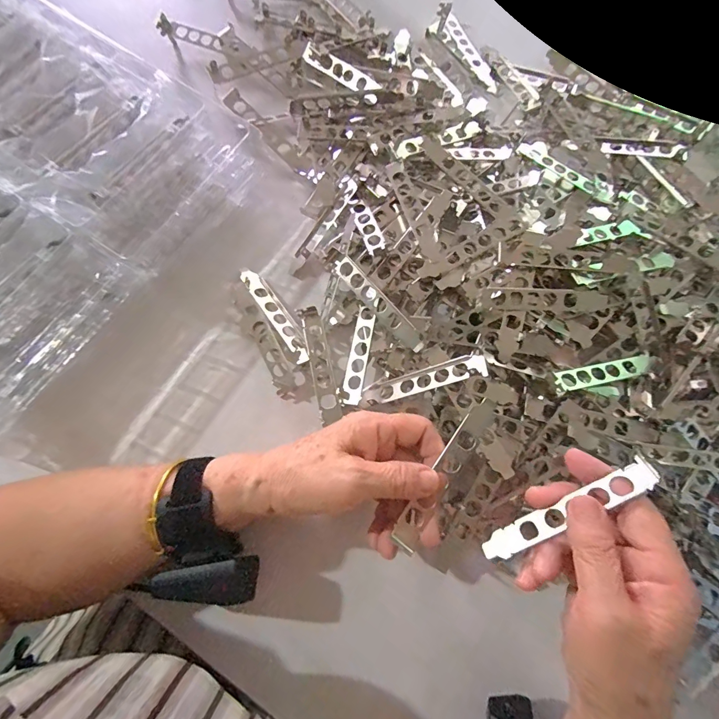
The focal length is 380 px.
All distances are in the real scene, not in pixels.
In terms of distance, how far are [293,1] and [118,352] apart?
483 millimetres

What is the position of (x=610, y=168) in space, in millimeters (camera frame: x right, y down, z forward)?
(267, -203, 405)

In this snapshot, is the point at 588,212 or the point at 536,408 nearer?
the point at 536,408

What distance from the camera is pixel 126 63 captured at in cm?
37.4

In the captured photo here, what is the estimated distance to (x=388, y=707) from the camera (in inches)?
11.57

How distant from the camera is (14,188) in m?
0.314

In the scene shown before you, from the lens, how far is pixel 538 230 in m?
0.346

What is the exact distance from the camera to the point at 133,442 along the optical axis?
1.098 ft

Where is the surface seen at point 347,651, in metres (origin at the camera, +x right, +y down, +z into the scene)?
(-0.009, 0.228, 0.297)

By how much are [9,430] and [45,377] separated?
0.151 ft

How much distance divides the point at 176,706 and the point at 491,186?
460 millimetres

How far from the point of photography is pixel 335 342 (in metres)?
0.365

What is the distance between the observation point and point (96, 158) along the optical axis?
0.323 m

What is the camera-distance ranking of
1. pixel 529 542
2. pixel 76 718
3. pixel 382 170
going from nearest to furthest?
pixel 76 718
pixel 529 542
pixel 382 170

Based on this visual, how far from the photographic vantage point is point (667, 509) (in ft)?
1.009

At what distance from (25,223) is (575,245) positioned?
1.495 ft

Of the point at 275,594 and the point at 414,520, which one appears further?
the point at 275,594

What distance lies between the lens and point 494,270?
13.31 inches

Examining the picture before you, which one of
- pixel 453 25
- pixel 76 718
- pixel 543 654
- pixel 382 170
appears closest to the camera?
pixel 76 718

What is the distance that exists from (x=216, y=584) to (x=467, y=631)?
19.9 centimetres

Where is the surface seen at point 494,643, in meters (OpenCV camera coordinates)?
(0.107, 0.227, 0.302)

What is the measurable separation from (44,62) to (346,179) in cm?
29.0

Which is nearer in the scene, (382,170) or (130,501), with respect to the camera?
(130,501)
